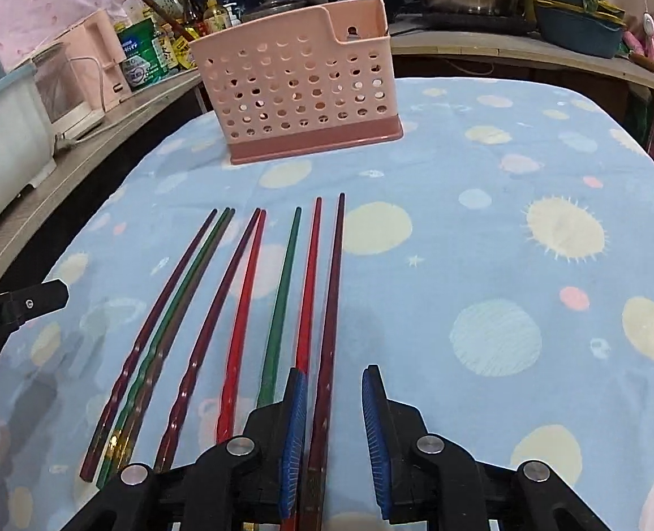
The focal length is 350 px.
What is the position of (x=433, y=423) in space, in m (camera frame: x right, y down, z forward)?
(0.048, 0.070, 0.141)

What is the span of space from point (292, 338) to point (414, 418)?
0.113 meters

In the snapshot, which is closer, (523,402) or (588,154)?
(523,402)

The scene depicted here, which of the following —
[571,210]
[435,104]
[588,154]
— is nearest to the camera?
[571,210]

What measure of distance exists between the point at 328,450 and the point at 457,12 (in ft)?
2.990

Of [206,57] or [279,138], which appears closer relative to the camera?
[206,57]

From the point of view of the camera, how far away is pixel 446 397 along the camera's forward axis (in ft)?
0.488

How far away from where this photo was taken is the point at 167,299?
0.237 m

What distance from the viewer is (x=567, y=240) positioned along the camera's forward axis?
0.196 meters

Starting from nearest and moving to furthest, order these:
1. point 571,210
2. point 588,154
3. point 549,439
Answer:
point 549,439, point 571,210, point 588,154

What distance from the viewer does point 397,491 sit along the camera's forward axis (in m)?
0.062

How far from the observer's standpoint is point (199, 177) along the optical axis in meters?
0.366

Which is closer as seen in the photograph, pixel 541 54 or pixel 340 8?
pixel 340 8

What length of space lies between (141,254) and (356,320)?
0.696 ft

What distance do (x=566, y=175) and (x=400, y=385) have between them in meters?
0.235

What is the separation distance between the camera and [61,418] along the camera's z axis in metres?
0.179

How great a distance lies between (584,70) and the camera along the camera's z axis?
50.1 cm

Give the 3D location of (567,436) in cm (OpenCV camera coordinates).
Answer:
(10.9, 7.5, 11.7)

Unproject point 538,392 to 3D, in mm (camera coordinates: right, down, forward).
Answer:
(100, 58, 136)

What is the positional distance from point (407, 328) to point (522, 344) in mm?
62

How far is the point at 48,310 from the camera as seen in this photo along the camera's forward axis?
0.550 feet

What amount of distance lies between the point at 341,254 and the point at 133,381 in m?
0.160

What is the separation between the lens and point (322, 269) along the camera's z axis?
223 millimetres
